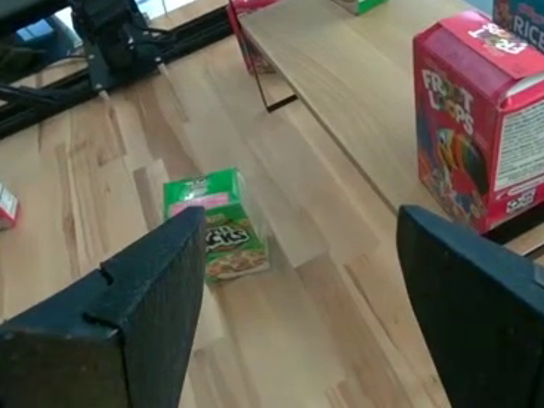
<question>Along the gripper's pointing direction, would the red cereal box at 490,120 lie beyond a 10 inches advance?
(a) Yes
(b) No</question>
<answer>b</answer>
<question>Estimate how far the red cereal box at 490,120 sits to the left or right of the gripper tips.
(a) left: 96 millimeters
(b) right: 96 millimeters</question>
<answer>b</answer>
